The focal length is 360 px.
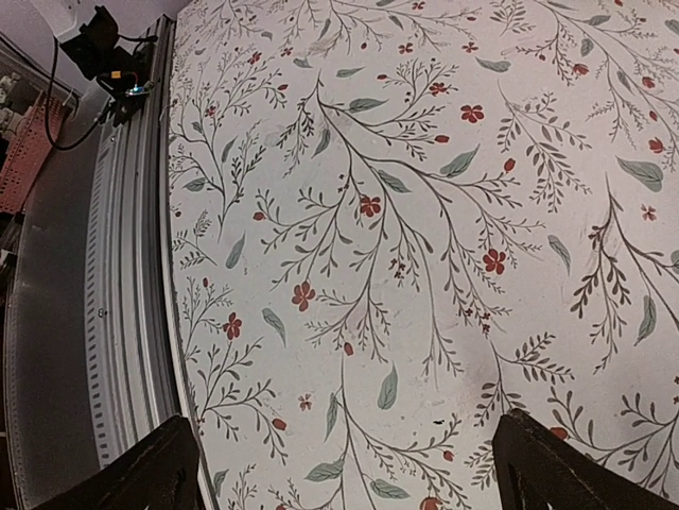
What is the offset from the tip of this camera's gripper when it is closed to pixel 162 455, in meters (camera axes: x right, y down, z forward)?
(-0.047, -0.001, -0.019)

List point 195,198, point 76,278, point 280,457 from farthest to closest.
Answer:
point 76,278 > point 195,198 > point 280,457

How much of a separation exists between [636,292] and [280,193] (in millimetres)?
248

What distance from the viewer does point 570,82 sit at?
0.649 feet

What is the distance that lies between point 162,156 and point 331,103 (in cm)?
21.6

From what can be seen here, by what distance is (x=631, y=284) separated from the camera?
15.3 centimetres

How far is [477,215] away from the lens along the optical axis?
20.3 centimetres

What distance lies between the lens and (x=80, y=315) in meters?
0.360

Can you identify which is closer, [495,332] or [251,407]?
[495,332]

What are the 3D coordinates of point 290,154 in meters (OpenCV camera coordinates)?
(-0.041, -0.078, 0.281)

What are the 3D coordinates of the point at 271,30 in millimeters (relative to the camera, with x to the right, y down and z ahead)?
(-81, -257, 360)

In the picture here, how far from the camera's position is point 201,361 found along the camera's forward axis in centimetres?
25.8

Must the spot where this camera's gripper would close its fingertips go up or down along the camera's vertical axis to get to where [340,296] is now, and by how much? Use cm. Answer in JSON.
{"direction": "up", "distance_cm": 2.4}

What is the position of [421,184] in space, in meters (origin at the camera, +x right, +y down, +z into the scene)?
(0.051, -0.043, 0.225)

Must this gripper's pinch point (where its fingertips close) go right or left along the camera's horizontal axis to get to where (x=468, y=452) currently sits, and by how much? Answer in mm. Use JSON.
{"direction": "right", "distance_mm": 67}

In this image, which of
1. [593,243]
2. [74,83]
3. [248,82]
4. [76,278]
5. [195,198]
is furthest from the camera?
[74,83]

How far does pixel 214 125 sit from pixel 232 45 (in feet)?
0.444

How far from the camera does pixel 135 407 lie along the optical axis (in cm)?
27.7

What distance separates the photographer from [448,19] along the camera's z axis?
10.15 inches

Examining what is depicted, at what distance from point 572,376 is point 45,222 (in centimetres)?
78.1

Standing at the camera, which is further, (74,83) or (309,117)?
(74,83)

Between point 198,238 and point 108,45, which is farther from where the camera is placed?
point 108,45

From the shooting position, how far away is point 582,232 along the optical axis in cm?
17.3

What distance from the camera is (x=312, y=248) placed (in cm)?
24.5

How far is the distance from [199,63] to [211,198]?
9.35 inches

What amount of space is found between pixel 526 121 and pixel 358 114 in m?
0.125

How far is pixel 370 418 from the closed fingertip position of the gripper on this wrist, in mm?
111
